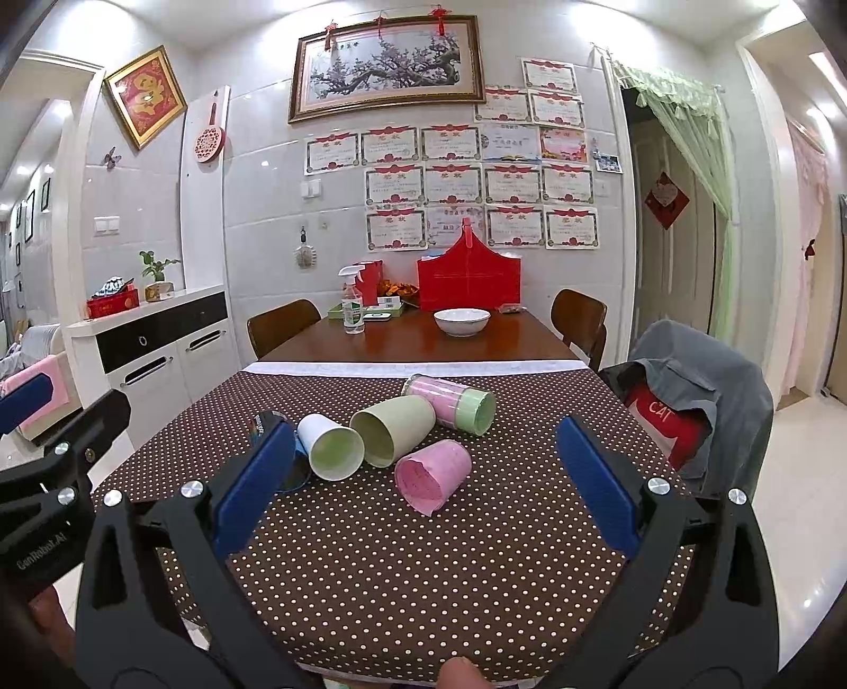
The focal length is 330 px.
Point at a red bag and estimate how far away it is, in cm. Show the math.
Pixel: (469, 279)
Edges: (416, 265), (521, 264)
Span in the image = √((521 − 416)² + (265 − 264)²) = 105 px
Real span ≈ 42.3 cm
Distance = focal length × real span ÷ span in the image = 330 × 42.3 ÷ 105 = 132.9 cm
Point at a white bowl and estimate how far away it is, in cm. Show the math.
Pixel: (462, 322)
Edges: (436, 323), (488, 321)
Span in the image = √((488 − 436)² + (323 − 321)²) = 52 px
Real span ≈ 15.5 cm
Distance = focal length × real span ÷ span in the image = 330 × 15.5 ÷ 52 = 98.4 cm
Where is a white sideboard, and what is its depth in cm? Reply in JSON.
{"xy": [159, 345], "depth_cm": 107.2}
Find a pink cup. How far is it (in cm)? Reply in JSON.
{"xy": [433, 476], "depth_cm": 30.9}
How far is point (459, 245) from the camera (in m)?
1.251
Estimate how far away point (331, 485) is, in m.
0.364
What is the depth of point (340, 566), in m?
0.242
